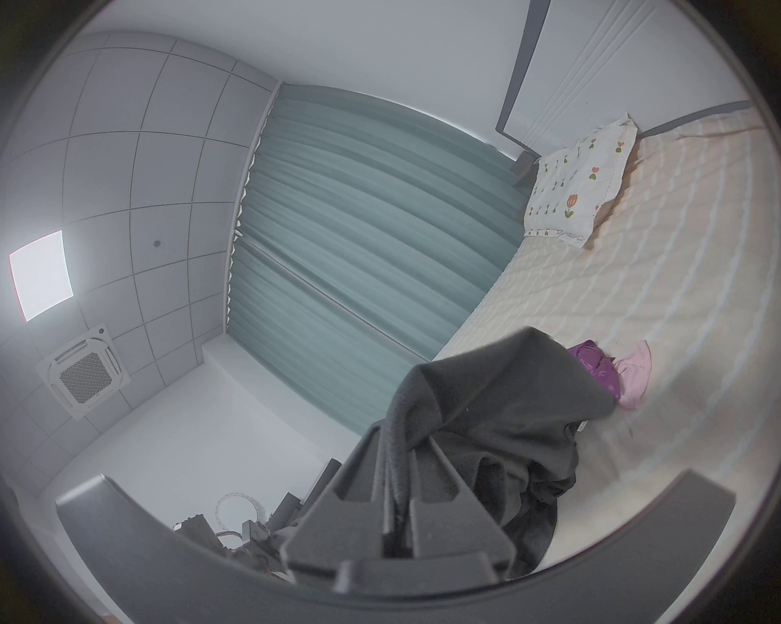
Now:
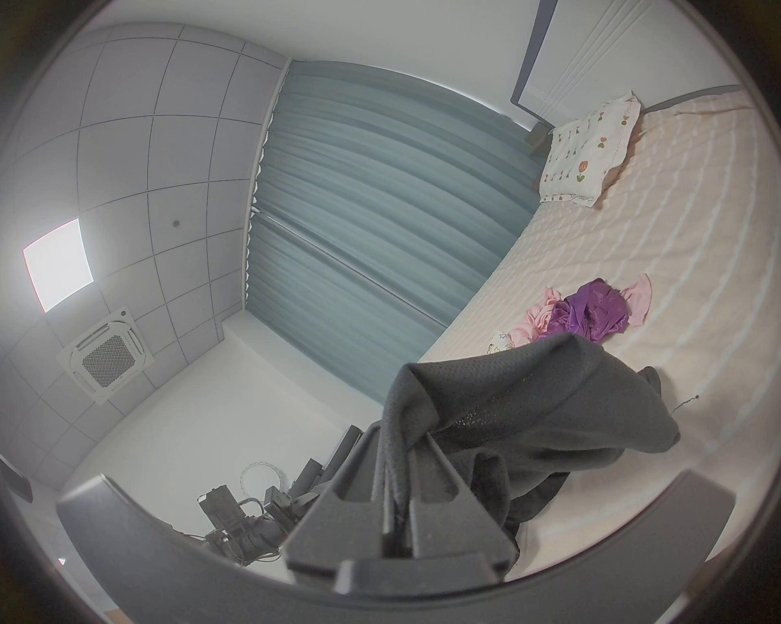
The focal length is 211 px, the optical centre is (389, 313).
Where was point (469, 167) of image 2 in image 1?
[452, 199]
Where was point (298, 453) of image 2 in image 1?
[275, 486]
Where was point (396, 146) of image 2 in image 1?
[379, 175]
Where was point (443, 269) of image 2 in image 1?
[424, 303]
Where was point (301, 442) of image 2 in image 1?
[278, 475]
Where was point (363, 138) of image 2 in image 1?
[346, 166]
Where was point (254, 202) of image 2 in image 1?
[238, 226]
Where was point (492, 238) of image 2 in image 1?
[475, 271]
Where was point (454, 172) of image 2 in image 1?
[437, 204]
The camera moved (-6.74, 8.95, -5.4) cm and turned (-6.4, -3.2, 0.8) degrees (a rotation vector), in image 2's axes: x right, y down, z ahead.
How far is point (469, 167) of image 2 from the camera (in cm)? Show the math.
Match in image 1: (452, 199)
Lens distortion: too large to triangulate
Depth by eye ≈ 127.8 cm
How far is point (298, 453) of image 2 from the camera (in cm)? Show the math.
Match in image 1: (275, 486)
Lens distortion: too large to triangulate
Depth by eye ≈ 218.9 cm
